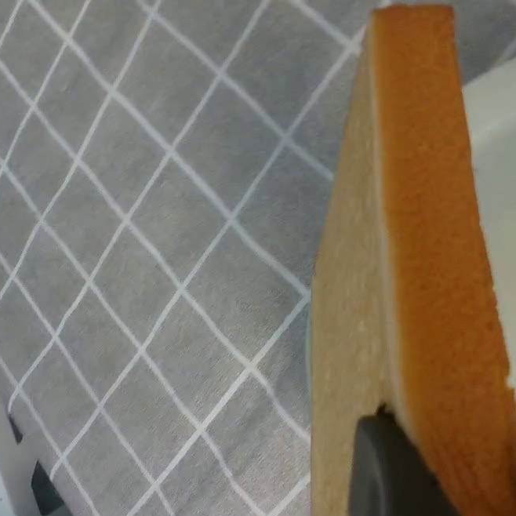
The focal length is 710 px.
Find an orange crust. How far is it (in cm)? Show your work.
Location: (456, 402)
Opposite edges: (391, 298), (491, 280)
Apparent size = sqrt((491 - 391)**2 + (298 - 280)**2) = 102 px
Real size ~ 1.6 cm
Depth = focal length * real size / apparent size = 710 * 1.6 / 102 = 11.1 cm
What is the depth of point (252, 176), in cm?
29.7
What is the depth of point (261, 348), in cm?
29.4
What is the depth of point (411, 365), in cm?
10.6
